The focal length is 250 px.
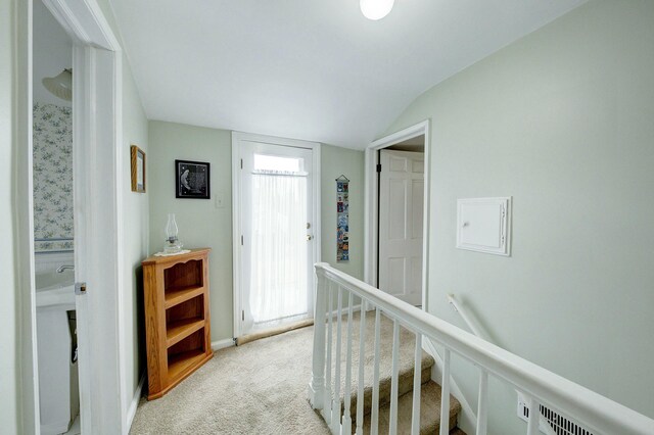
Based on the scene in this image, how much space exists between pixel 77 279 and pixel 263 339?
1.59 meters

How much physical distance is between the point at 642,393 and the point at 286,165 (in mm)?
2586

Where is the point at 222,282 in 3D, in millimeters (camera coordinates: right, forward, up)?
(-946, 2271, -586)

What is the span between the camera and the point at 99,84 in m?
1.18

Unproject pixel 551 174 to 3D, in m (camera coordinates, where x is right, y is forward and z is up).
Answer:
(1.19, 1.33, 0.23)

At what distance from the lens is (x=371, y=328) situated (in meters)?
2.56

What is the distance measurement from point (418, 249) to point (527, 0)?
2.23m

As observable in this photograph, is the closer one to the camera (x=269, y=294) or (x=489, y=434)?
(x=489, y=434)

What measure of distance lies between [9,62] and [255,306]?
2.22 metres

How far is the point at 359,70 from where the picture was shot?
1.80 m

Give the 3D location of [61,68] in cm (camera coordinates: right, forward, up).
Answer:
(-165, 157, 93)

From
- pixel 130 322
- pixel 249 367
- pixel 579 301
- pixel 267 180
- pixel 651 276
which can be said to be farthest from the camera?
pixel 267 180

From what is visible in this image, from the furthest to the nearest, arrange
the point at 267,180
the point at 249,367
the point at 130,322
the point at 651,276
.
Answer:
the point at 267,180 > the point at 249,367 > the point at 130,322 > the point at 651,276

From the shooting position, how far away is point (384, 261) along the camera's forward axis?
110 inches

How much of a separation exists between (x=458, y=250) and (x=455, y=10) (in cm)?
145

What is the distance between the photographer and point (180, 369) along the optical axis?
183 centimetres

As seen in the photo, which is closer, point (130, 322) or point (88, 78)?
point (88, 78)

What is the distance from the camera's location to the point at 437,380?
2010 millimetres

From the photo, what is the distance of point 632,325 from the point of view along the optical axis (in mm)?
1081

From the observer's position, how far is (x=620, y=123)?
1.10m

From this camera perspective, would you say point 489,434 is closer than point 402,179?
Yes

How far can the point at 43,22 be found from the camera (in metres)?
1.20

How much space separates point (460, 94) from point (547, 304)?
144cm
